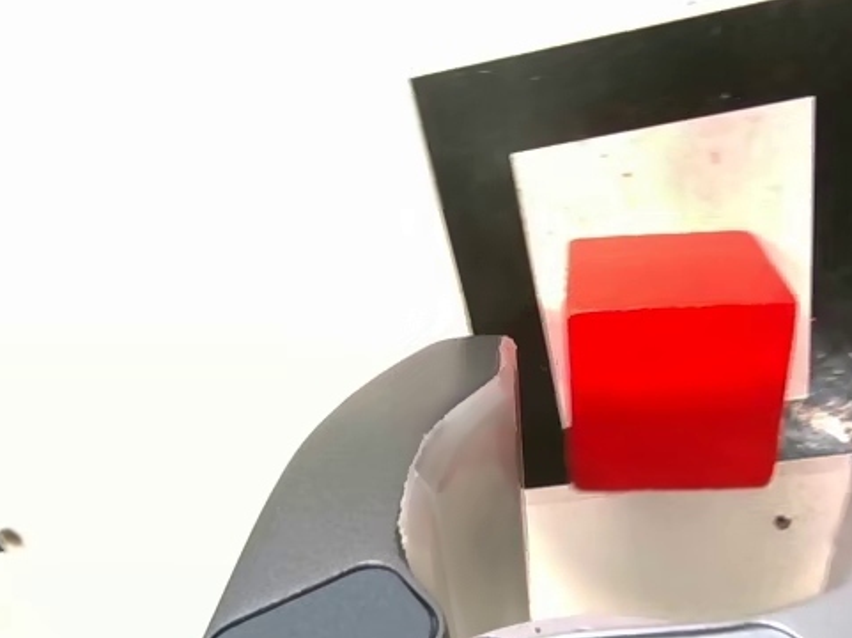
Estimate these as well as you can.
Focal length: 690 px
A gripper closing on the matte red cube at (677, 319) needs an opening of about 0.039 metres.
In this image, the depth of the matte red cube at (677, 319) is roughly 0.120 metres.
